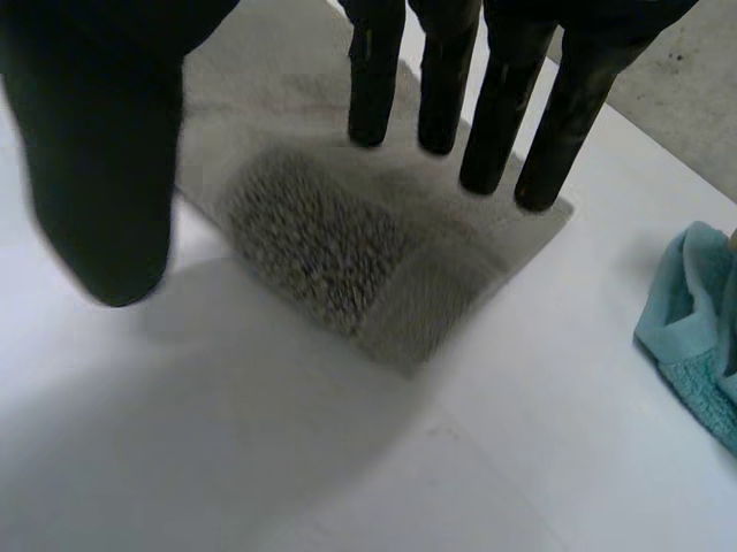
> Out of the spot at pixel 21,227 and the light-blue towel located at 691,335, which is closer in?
The spot at pixel 21,227
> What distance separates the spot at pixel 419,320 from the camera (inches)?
6.5 inches
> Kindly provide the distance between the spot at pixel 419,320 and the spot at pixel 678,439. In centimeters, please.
12.1 centimeters
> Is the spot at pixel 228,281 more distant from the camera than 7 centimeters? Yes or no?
Yes
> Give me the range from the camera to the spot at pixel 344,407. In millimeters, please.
130 millimeters
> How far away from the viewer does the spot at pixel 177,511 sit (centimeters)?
9.8 centimeters
